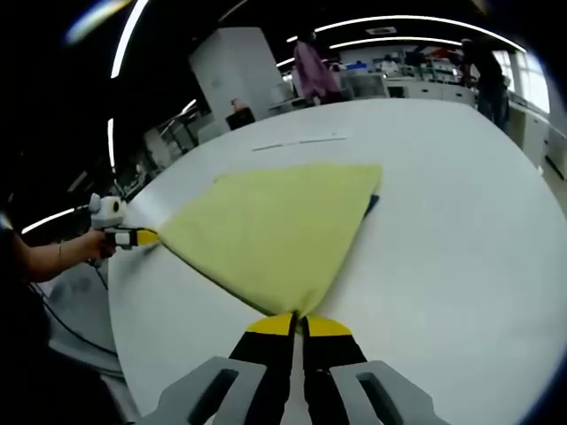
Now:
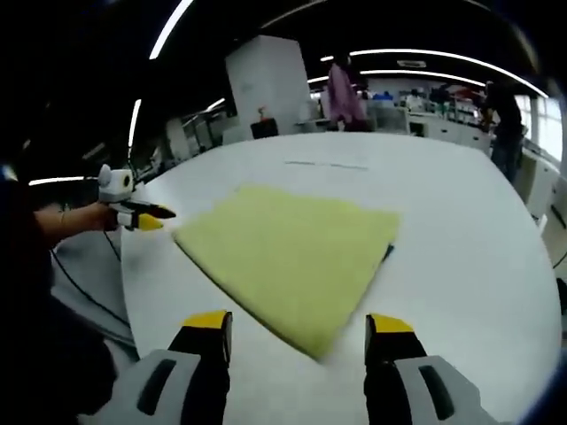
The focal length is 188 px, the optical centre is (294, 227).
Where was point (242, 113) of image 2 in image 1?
[215, 109]
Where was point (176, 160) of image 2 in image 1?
[160, 169]
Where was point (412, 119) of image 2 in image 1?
[389, 83]
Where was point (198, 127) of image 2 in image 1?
[177, 131]
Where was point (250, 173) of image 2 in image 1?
[218, 168]
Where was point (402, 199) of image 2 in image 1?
[385, 166]
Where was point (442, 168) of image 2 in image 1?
[429, 124]
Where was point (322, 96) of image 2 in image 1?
[293, 75]
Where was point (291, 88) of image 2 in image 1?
[262, 75]
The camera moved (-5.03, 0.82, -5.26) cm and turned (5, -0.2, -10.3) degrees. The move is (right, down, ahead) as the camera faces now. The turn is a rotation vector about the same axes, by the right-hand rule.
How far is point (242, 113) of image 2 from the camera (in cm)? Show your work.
In image 1: (215, 109)
Lens distortion: too large to triangulate
Depth ≈ 290.9 cm
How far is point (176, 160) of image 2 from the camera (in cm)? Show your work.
In image 1: (160, 169)
Lens distortion: too large to triangulate
Depth ≈ 436.5 cm
